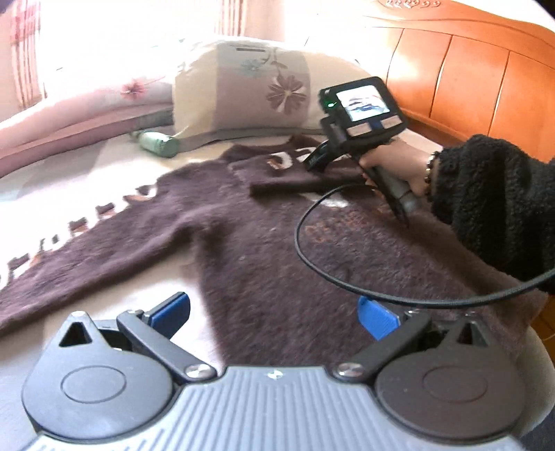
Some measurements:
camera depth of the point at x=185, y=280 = 26.1 centimeters
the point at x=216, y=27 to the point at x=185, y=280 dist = 242.3 centimeters
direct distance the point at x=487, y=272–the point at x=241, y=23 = 253.1 centimeters
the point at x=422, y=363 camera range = 5.6 centimeters
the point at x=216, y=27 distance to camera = 171.6 centimeters
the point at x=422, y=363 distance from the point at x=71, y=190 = 61.9 centimeters
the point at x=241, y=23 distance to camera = 174.8 centimeters
